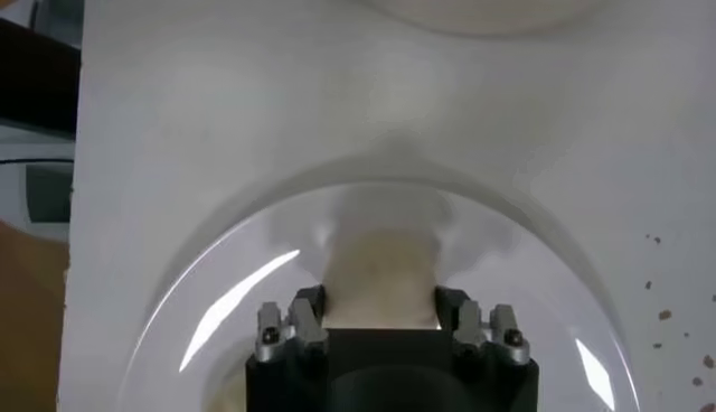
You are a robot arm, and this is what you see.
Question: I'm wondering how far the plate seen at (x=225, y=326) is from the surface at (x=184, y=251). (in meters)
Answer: Approx. 0.059 m

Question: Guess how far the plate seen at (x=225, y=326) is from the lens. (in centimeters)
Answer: Approx. 23.8 cm

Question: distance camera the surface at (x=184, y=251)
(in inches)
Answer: Approx. 9.8 in

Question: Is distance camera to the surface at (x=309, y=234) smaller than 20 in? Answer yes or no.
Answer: Yes

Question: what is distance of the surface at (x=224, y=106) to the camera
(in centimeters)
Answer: Approx. 25.5 cm

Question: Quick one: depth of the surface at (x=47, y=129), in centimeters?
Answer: Approx. 66.6 cm

